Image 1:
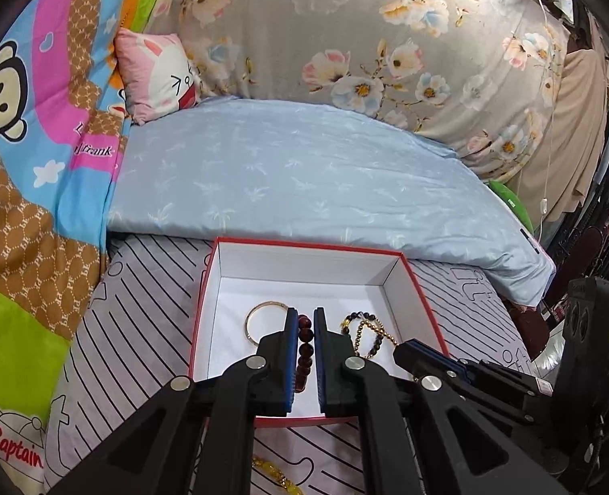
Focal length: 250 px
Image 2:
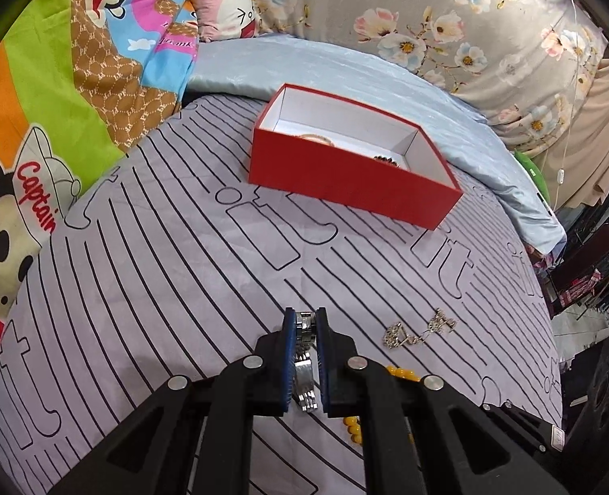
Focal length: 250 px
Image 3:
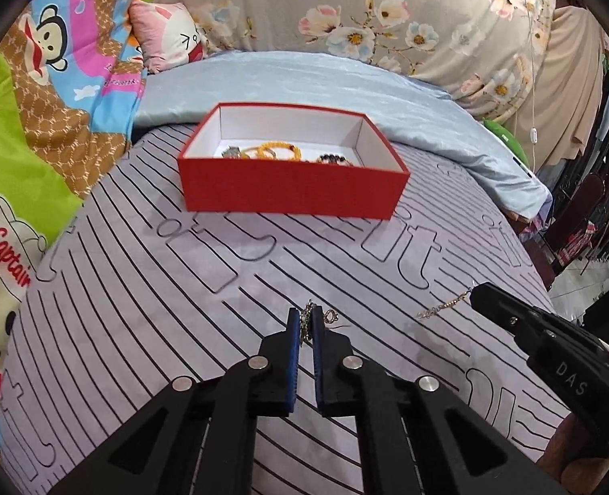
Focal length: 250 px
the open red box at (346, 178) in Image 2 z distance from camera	232 millimeters
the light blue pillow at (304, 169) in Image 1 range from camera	485 millimeters
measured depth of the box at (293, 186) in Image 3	229 millimeters
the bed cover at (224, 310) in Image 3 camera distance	179 millimeters
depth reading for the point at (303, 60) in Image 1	768 millimeters
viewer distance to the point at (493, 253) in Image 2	289 millimeters
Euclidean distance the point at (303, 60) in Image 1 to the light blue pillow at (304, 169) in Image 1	639 millimeters
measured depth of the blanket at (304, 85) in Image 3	532 millimeters
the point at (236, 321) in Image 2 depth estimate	164 millimeters
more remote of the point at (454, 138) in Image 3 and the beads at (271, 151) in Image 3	The point at (454, 138) in Image 3
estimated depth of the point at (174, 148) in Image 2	252 millimeters
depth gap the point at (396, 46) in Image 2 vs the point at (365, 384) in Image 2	728 millimeters
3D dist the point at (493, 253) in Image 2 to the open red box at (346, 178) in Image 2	259 millimeters
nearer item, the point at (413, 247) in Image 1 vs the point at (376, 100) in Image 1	The point at (413, 247) in Image 1
